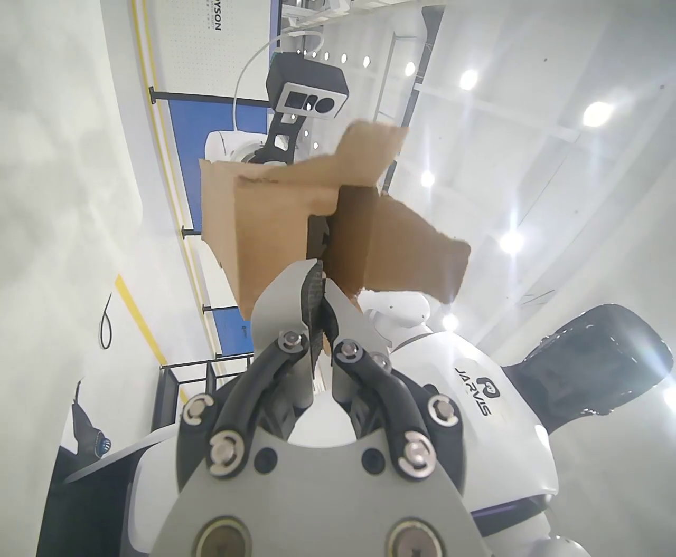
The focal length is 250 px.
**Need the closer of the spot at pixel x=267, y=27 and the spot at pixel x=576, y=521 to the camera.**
Of the two, the spot at pixel x=267, y=27 and the spot at pixel x=576, y=521, the one nearest the camera is the spot at pixel x=267, y=27.

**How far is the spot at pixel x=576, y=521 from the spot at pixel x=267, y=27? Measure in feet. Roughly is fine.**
The 3D distance between the spot at pixel x=576, y=521 and the spot at pixel x=267, y=27 comes to 20 ft.

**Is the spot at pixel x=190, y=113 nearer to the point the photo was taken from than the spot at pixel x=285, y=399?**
Nope.

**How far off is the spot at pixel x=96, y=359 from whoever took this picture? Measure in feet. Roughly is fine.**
In camera coordinates, the spot at pixel x=96, y=359 has a depth of 4 ft.

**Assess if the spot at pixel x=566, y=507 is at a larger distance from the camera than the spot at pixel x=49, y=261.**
Yep.

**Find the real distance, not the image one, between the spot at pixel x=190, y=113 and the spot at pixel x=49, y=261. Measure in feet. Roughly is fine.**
Measured point to point, the spot at pixel x=190, y=113 and the spot at pixel x=49, y=261 are 9 ft apart.

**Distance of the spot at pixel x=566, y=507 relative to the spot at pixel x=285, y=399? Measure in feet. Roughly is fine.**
Measured point to point, the spot at pixel x=285, y=399 and the spot at pixel x=566, y=507 are 16 ft apart.

